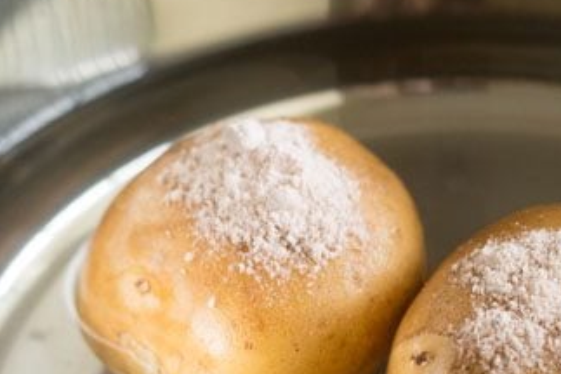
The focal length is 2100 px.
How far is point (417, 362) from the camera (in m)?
0.42
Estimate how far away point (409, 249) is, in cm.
44.4
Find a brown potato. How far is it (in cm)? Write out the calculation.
Location: (250, 279)
Endpoints: (87, 341), (414, 213)
Size in the image = sqrt((414 - 87)**2 + (341 - 213)**2) = 351 px
Actual size ~ 7.2 cm
Distance from the camera = focal length * actual size / size in the image = 2100 * 7.2 / 351 = 43.1 cm
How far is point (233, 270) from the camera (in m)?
0.42
